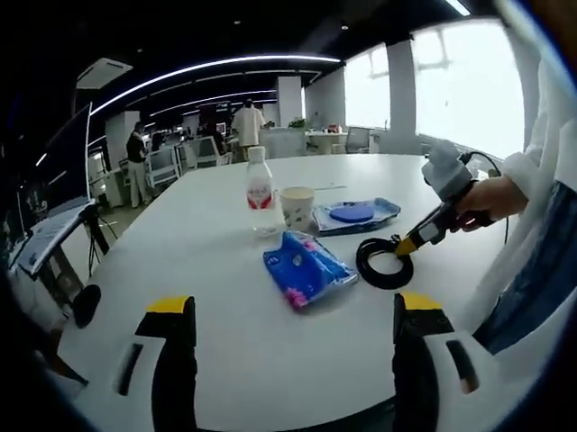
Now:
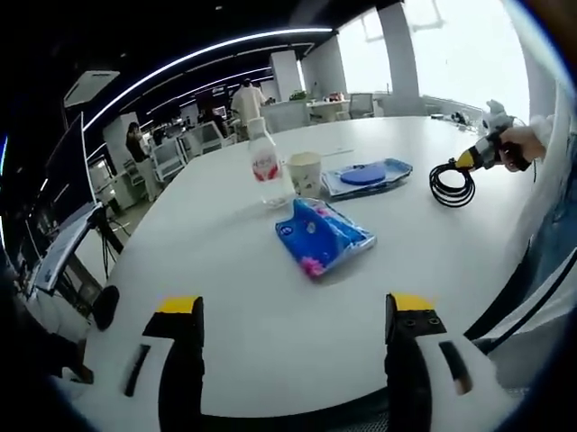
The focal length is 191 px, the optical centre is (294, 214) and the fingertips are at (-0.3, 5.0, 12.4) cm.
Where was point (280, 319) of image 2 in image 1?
[263, 343]
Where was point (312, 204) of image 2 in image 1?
[300, 237]
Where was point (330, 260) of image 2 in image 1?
[313, 293]
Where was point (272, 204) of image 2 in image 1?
[262, 232]
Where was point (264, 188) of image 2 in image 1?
[256, 216]
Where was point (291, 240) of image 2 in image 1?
[277, 270]
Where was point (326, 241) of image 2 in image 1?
[311, 275]
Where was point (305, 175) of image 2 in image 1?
[296, 209]
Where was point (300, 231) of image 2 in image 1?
[287, 262]
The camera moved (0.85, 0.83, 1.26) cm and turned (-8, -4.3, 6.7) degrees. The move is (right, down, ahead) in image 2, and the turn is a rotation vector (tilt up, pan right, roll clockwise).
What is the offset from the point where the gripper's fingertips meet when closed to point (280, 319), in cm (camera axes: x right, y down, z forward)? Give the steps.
In image 1: (263, 343)
Lens distortion: too large to triangulate
Estimated depth ≈ 19.1 cm
Right of the camera ≈ -1.5 cm
Down from the camera ≈ 11.8 cm
From the fingertips = (right, down, depth) − fingertips = (-1.5, 11.8, 19.1) − (-0.3, 5.0, 12.4) = (-1.2, 6.8, 6.7) cm
Between the fingers? no
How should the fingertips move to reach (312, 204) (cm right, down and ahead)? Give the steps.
In image 1: (300, 237)
Lens distortion: small
Without the rotation = (300, 237) rotated by (8, 4.3, -6.7) degrees = (315, 209)
Parallax in y = 209 − 204 = 5 px, too small to triangulate
Estimated depth ≈ 34.2 cm
Right of the camera = (x − centre x) × depth / focal length = (312 − 294) × 34.2 / 191 = 3.2 cm
Down from the camera = (y − centre y) × depth / focal length = (204 − 214) × 34.2 / 191 = -1.8 cm
From the fingertips = (right, down, depth) − fingertips = (3.2, -1.8, 34.2) − (-0.3, 5.0, 12.4) = (3.5, -6.8, 21.8) cm
Between the fingers? no
